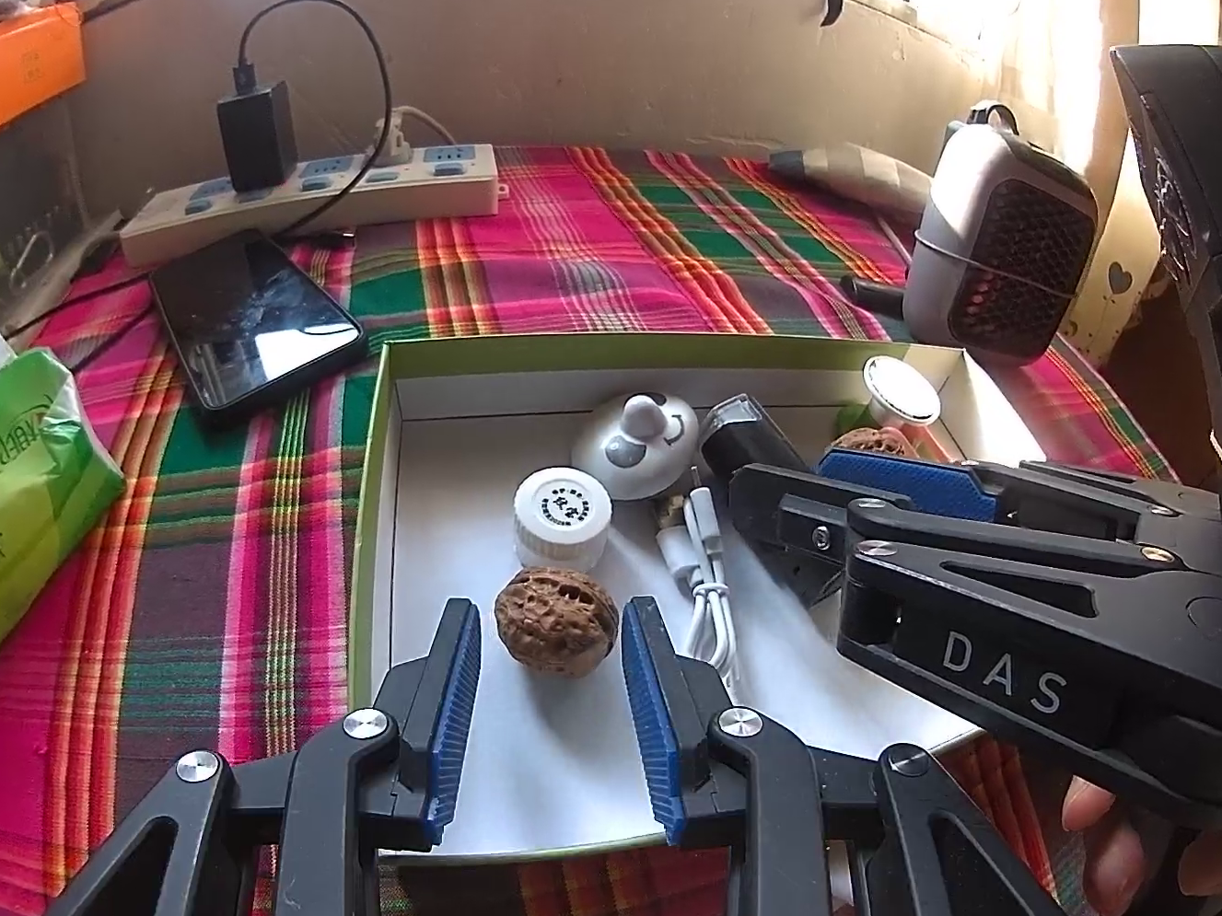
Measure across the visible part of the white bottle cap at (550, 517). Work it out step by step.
Physical size ≈ 2.6 cm
Opposite edges: (513, 513), (610, 524)
Size in the image = √((610 − 513)² + (524 − 513)²) = 98 px
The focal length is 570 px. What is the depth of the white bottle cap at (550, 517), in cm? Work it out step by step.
Distance from the camera = focal length × physical size / size in the image = 570 × 2.6 / 98 = 15.1 cm
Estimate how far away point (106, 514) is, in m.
0.16
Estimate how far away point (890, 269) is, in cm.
32.9
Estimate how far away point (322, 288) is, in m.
0.24
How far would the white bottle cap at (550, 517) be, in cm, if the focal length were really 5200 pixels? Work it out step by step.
Distance from the camera = focal length × physical size / size in the image = 5200 × 2.6 / 98 = 138.0 cm
